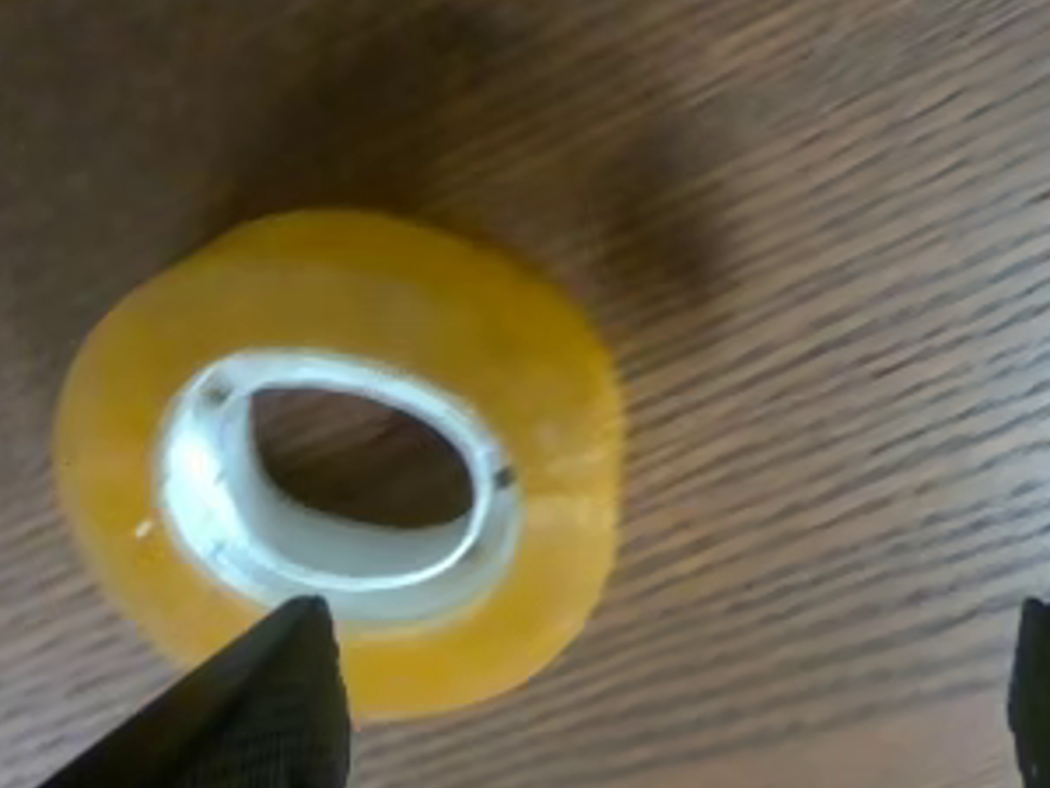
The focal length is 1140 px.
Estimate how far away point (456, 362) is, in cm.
11.2
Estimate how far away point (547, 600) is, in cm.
11.9
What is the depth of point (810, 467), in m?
0.137
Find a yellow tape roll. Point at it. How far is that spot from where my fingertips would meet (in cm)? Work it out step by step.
Where the fingertips would meet: pixel (684, 655), depth ≈ 9.5 cm
Yellow tape roll: pixel (341, 299), depth ≈ 11.1 cm
Ahead = object depth - fingertip depth = 11.1 - 9.5 = 1.6 cm
Right of the fingertips ≈ -3.3 cm
Down from the fingertips ≈ -2.9 cm
Total distance = √(ahead² + right² + down²) = √(1.6² + (-3.3)² + (-2.9)²) = 4.7 cm
